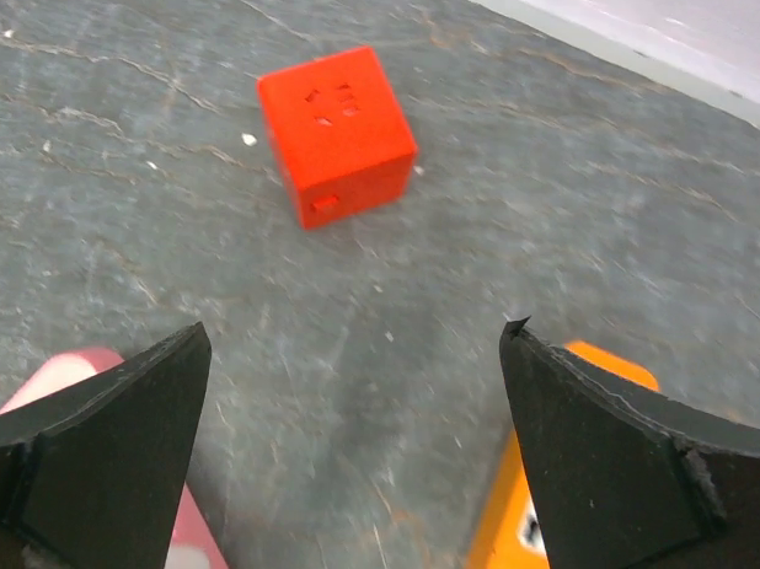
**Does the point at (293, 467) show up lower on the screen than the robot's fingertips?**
yes

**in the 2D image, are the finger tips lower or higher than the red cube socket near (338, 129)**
lower

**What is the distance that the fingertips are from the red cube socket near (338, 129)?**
about 0.124 m

